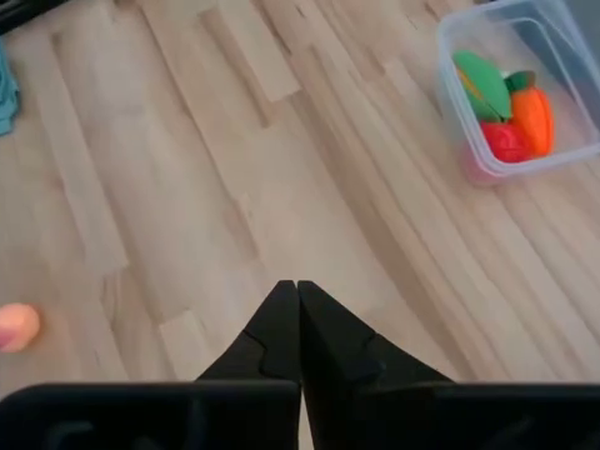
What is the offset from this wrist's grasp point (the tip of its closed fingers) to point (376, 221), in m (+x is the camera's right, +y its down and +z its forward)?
(0.082, -0.023, 0.344)

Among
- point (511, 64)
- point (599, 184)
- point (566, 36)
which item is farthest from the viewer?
point (511, 64)

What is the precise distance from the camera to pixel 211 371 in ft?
0.195

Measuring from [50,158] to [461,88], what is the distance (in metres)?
0.488

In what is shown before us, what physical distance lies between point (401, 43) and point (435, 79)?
0.212ft

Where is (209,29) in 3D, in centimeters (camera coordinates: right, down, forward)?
(-12.2, -26.3, 53.7)

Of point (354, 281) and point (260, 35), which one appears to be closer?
point (354, 281)

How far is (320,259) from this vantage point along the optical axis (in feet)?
1.461

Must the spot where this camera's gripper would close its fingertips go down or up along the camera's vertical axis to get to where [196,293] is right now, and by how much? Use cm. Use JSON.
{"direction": "down", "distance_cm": 5.6}

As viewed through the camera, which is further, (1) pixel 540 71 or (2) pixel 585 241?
(1) pixel 540 71

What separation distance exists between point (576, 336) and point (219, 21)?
1.802ft

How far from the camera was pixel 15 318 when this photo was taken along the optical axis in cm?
40.5

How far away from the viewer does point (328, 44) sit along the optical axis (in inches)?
20.43

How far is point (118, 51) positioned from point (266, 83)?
0.218 metres

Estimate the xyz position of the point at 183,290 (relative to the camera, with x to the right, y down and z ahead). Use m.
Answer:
(-0.131, 0.073, 0.443)

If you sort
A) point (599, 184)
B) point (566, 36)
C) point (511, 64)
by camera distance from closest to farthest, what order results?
point (566, 36) < point (599, 184) < point (511, 64)

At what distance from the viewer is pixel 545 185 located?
1.492 feet

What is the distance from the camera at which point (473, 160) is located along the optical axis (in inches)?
16.19

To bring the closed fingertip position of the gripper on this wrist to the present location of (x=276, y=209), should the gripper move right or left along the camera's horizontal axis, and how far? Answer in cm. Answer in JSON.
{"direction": "left", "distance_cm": 2.8}

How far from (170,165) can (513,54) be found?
426 mm

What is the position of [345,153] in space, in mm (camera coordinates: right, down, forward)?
(51, -83, 477)

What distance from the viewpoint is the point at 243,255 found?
1.478ft

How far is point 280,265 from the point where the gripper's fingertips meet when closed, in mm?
338

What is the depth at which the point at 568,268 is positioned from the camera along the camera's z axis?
431 millimetres

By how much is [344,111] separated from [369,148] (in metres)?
0.055

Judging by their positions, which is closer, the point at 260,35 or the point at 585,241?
the point at 585,241

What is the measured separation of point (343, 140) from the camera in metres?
0.481
